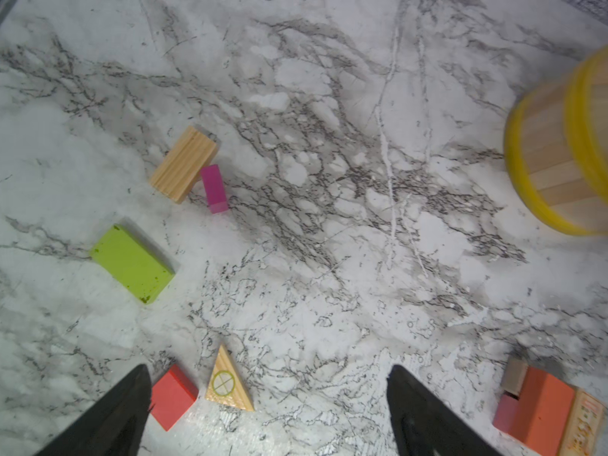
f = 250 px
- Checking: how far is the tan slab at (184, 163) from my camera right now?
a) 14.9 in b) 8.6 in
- b) 8.6 in
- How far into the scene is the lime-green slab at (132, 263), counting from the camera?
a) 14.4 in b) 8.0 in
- b) 8.0 in
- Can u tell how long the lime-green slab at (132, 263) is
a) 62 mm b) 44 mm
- a) 62 mm
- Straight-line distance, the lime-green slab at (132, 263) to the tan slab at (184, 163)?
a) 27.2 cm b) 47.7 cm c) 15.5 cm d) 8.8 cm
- d) 8.8 cm
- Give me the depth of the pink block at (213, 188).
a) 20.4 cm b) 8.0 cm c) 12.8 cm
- a) 20.4 cm
